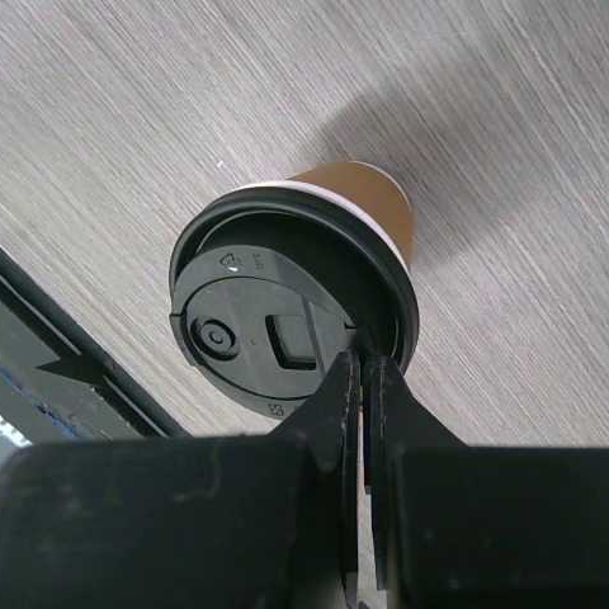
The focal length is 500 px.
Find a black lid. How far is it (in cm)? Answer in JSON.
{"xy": [284, 279], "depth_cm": 14.2}
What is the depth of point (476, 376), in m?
0.297
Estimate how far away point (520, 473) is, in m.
0.034
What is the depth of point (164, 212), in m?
0.287
